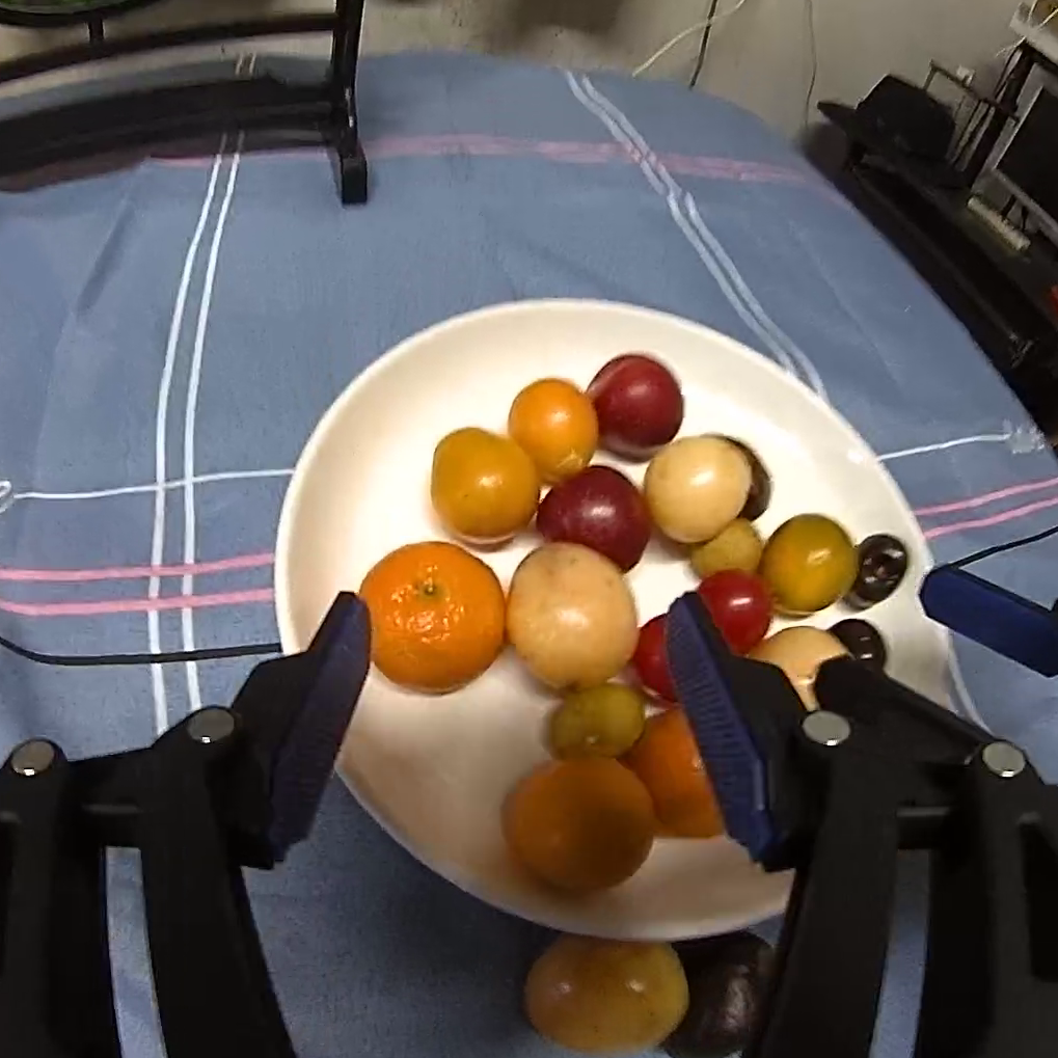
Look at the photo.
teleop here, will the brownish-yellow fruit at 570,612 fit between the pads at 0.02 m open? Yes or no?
No.
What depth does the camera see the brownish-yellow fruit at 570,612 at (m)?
Approx. 0.173 m.
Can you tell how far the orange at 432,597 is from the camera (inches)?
Approx. 6.9 in.
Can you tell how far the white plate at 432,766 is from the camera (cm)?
Approx. 17.2 cm.
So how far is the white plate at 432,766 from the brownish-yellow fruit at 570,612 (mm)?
Approx. 64 mm.
